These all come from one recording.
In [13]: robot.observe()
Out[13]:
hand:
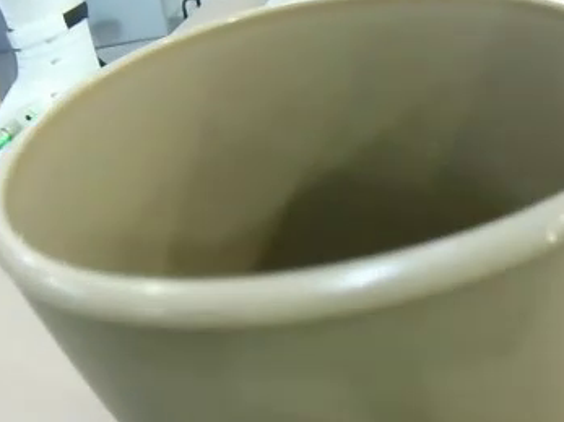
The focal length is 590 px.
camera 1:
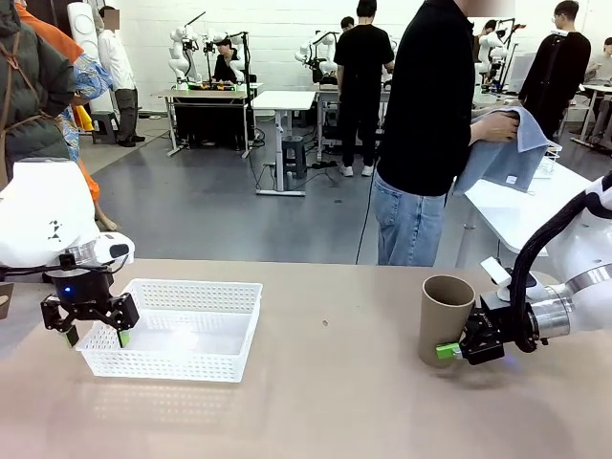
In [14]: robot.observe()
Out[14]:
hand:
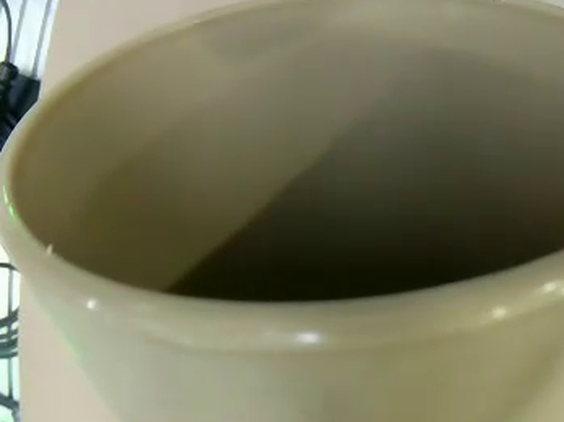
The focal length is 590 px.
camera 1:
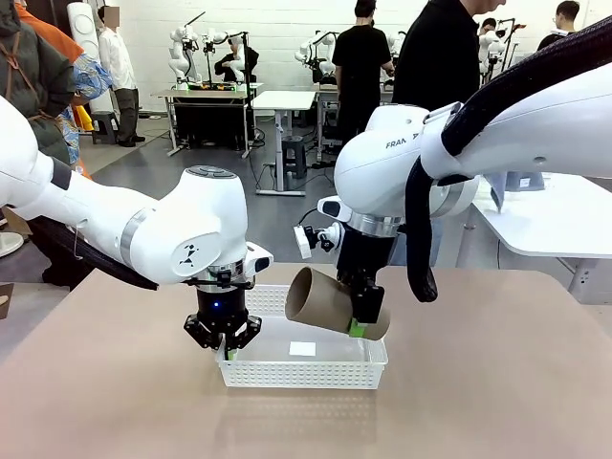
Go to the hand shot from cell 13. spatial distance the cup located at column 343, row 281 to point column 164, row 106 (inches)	2.6
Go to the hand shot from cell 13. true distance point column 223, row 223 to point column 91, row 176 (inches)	1.3
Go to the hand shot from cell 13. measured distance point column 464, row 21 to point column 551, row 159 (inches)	1.2
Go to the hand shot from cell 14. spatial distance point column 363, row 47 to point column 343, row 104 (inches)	0.5
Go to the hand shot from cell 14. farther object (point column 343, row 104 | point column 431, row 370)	point column 343, row 104
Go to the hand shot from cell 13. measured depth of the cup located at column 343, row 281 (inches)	2.0
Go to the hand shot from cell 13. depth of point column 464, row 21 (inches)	3.9
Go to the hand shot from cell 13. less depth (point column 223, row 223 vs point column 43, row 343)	point column 223, row 223
